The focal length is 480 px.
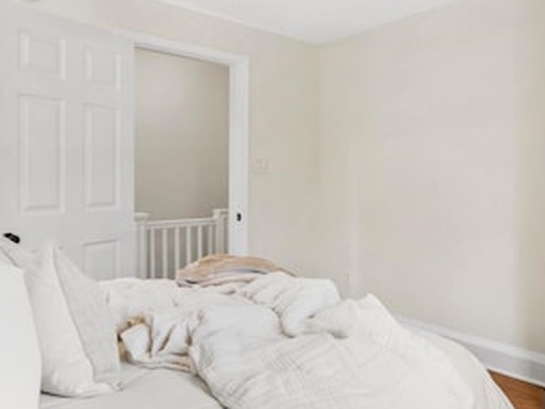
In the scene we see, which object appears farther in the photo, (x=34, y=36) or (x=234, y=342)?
(x=34, y=36)

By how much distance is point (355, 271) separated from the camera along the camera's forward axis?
4.04 m

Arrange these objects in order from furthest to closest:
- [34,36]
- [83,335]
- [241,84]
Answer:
[241,84]
[34,36]
[83,335]

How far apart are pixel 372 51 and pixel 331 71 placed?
0.51m

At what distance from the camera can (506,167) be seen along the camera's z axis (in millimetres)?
2843

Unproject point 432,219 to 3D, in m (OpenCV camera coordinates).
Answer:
(1.18, 0.11, 3.38)

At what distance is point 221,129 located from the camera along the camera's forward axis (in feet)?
18.3

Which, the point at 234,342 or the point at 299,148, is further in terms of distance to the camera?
the point at 299,148

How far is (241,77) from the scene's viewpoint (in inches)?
156

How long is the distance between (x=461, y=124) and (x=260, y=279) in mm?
1900

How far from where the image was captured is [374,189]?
12.6ft

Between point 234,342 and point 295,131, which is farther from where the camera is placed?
point 295,131

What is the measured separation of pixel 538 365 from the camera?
268 centimetres

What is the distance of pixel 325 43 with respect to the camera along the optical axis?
167 inches

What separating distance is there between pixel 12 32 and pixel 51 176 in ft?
2.50

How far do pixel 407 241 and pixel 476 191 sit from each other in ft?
2.40

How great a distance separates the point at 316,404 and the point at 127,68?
2748mm

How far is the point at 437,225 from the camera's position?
3.34 meters

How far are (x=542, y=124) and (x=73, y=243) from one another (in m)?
2.83

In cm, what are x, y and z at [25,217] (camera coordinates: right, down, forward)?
(-123, 6, 297)

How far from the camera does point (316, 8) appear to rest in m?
3.47

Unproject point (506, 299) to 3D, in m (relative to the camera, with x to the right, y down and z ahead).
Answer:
(1.52, 0.62, 2.89)

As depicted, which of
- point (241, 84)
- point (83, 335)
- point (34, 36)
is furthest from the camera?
point (241, 84)
